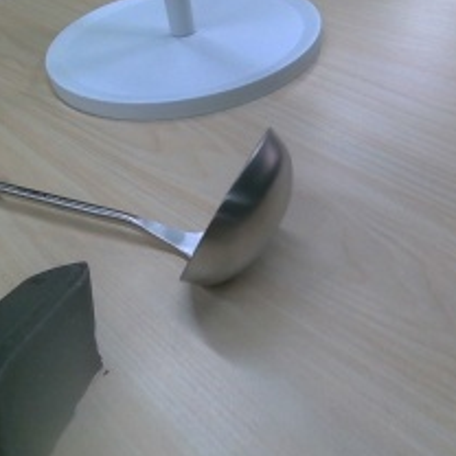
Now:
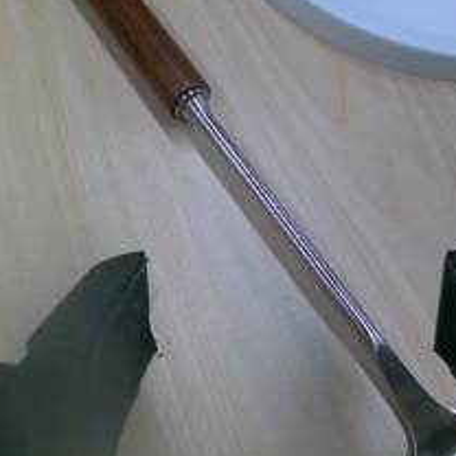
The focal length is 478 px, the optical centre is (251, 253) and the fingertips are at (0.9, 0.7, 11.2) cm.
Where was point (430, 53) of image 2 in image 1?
[196, 99]
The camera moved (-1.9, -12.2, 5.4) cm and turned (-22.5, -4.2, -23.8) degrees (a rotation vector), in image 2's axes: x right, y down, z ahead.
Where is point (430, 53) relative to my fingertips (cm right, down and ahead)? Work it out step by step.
Same point in image 1: (196, 99)
Lens distortion: small
Without the rotation = (196, 99) rotated by (22.5, 4.2, 23.8) degrees = (350, -151)
Parallax in y = -151 - 53 = -204 px
Pixels from centre = -151 - 253 = -404 px
Depth = (focal length * move down - pixels from centre * move ahead) / parallax = (478 * (-12.2) - (-404) * 5.4) / (-204) = (-5831.6 - (-2181.6)) / (-204) = -3650 / (-204) = 17.9 cm
Right of the camera = (x - centre x) * depth / focal length = (430 - 251) * 17.9 / 478 = 6.7 cm
Down from the camera = (y - centre y) * depth / focal length = (53 - 253) * 17.9 / 478 = -7.5 cm
Offset = (right, down, depth) - fingertips = (6.7, -7.5, 17.9) - (0.9, 0.7, 11.2) = (5.8, -8.2, 6.7) cm
Is that point where the fingertips would close? no
